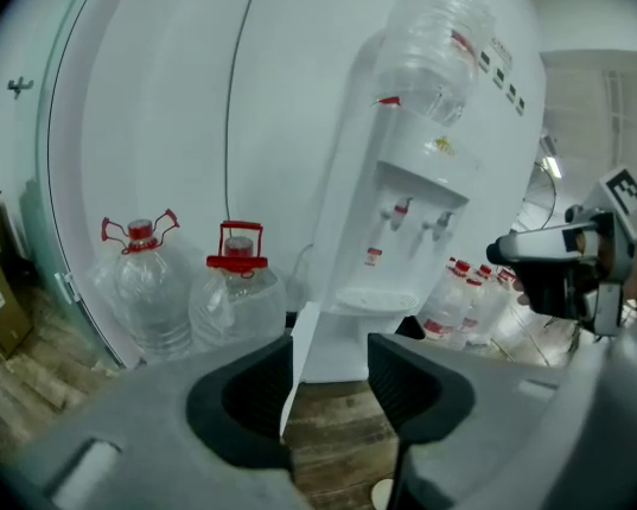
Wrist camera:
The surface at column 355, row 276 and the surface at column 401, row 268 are 11.8 centimetres apart.
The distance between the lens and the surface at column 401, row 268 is 40.7 centimetres.
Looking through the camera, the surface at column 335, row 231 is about 36.5 centimetres away.
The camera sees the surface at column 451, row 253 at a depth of 37.5 centimetres.
